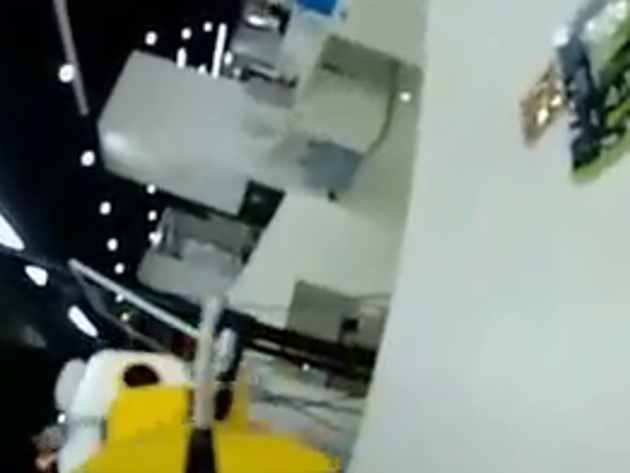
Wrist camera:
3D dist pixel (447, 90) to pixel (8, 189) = 3.91 m.
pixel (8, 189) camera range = 3.54 m.
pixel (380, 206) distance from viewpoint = 3.46 m.
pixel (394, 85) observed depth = 3.89 m.
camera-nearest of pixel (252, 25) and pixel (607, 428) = Pixel (607, 428).
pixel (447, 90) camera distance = 0.67 m.
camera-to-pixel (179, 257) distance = 5.23 m.
